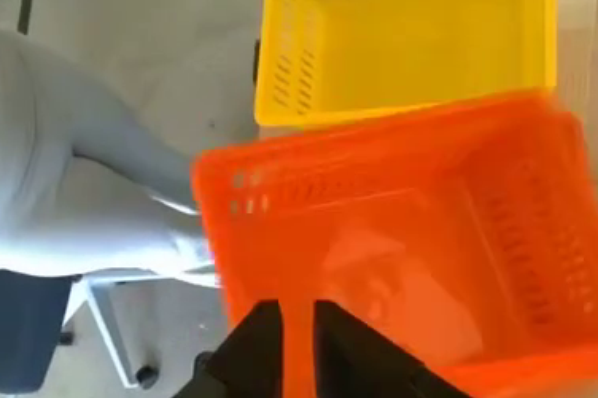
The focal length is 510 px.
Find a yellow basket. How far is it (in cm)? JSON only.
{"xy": [409, 26], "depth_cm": 31.9}
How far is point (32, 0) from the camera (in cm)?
201.9
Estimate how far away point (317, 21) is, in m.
0.347
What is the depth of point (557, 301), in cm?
22.6
